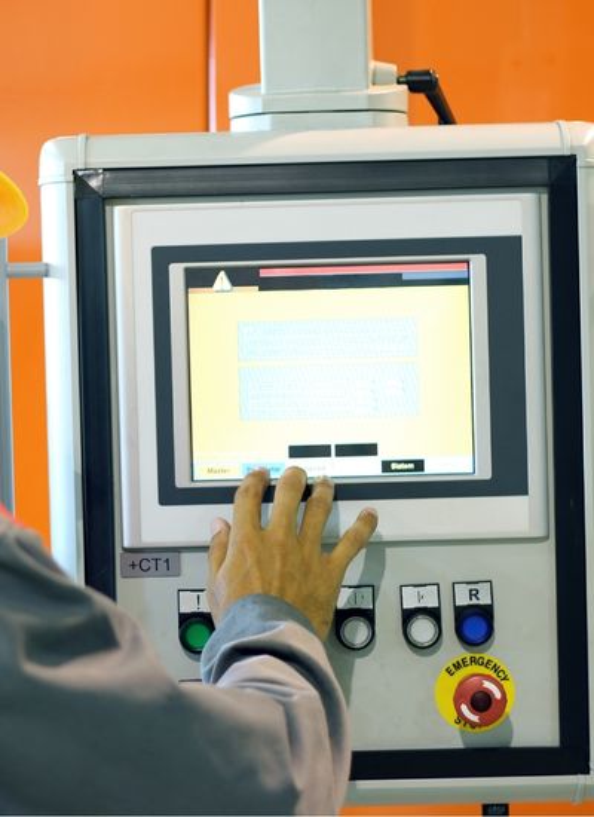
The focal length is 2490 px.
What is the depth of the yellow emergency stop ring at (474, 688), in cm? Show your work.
Edge pixels: (434, 692), (514, 692)
True size ≈ 6.0 cm
Size in pixels = 514 − 434 = 80 px
Depth = focal length × true size / size in pixels = 2490 × 6.0 / 80 = 186.8 cm
